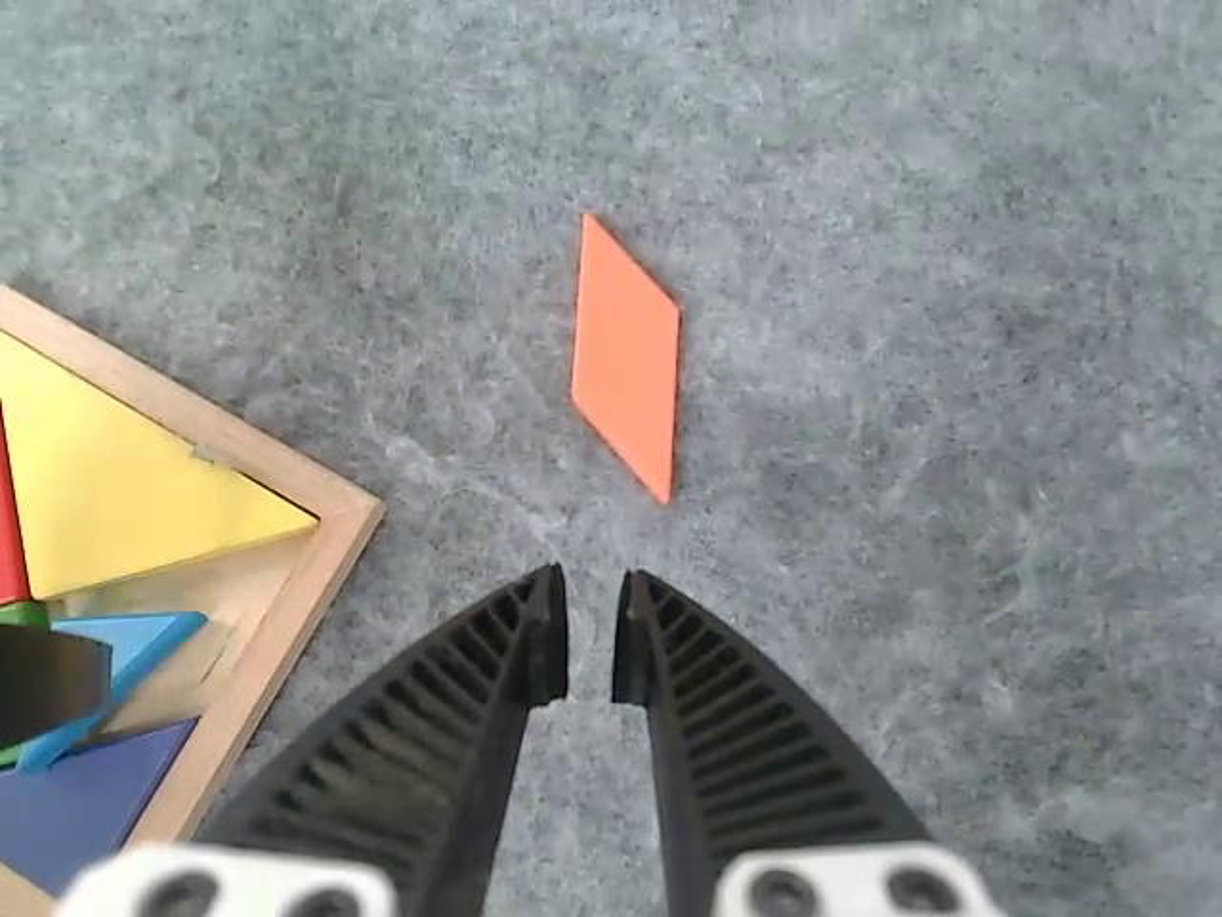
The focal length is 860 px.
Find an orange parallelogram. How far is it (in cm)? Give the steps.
Pixel: (629, 358)
Edges: (571, 356), (680, 361)
Size in pixels = √((680 − 571)² + (361 − 356)²) = 109 px
Actual size ≈ 2.7 cm
Depth = focal length × actual size / size in pixels = 860 × 2.7 / 109 = 21.3 cm
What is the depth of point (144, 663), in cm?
20.0
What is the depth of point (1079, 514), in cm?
20.8
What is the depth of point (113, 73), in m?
0.235
